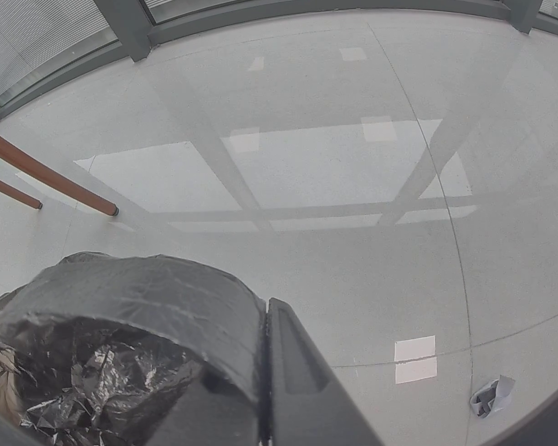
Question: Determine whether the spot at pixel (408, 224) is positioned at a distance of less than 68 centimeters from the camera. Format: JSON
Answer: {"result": true}

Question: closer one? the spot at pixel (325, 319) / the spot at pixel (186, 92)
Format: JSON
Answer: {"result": "spot at pixel (325, 319)"}

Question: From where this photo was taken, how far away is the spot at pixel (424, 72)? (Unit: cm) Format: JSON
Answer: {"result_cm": 39.1}

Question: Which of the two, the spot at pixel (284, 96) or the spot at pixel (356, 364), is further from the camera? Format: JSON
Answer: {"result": "spot at pixel (284, 96)"}

